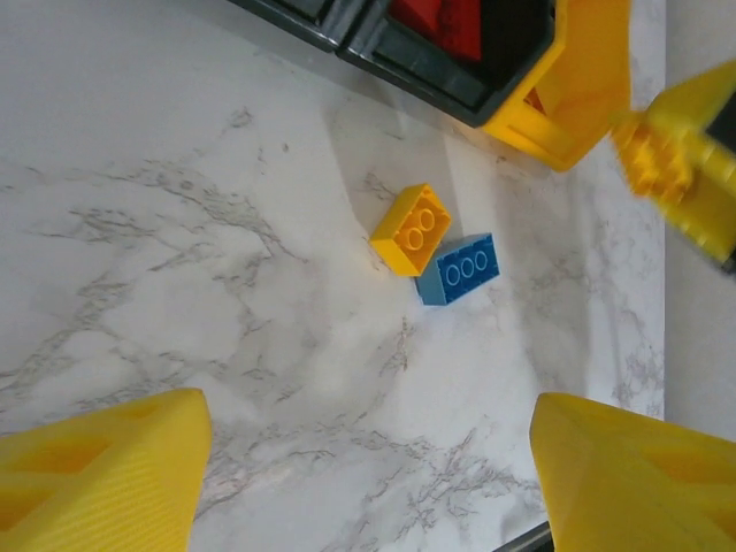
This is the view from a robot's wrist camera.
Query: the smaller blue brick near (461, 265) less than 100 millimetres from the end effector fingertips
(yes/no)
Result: No.
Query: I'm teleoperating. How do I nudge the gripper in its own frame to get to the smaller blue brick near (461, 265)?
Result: Right 58 millimetres / down 67 millimetres / forward 191 millimetres.
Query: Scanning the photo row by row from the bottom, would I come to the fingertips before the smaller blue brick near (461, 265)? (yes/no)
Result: Yes.
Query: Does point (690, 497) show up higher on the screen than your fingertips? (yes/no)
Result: No.
